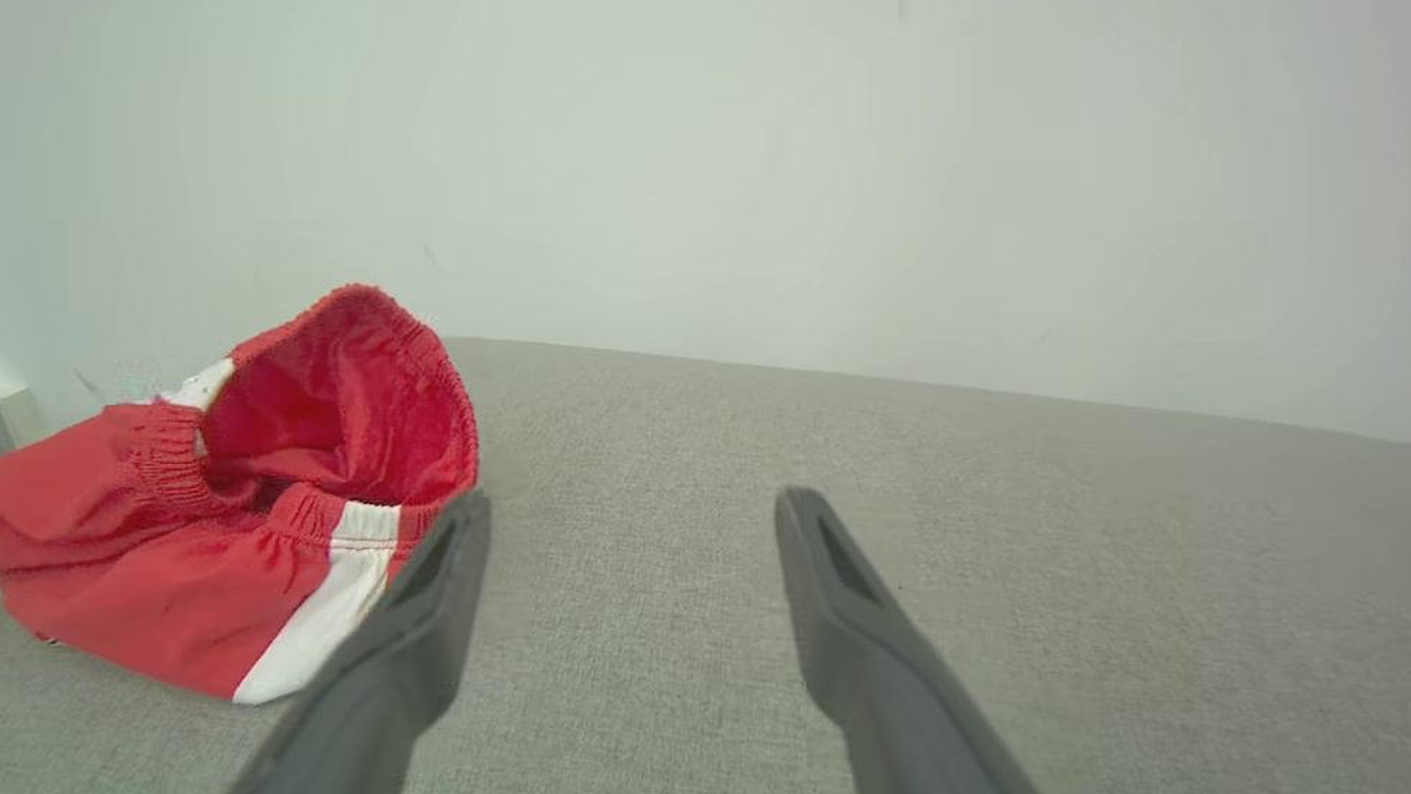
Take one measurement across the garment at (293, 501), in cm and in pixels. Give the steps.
Real size: about 17.6 cm
Opposite edges: (32, 629), (472, 414)
Apparent size = sqrt((472 - 32)^2 + (629 - 414)^2) = 490 px
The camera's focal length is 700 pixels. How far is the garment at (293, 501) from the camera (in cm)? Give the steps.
Distance = focal length * real size / apparent size = 700 * 17.6 / 490 = 25.1 cm
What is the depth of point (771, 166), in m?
0.597
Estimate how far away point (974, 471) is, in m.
0.363
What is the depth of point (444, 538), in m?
0.099
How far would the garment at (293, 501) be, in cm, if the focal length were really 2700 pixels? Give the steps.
Distance = focal length * real size / apparent size = 2700 * 17.6 / 490 = 97.0 cm
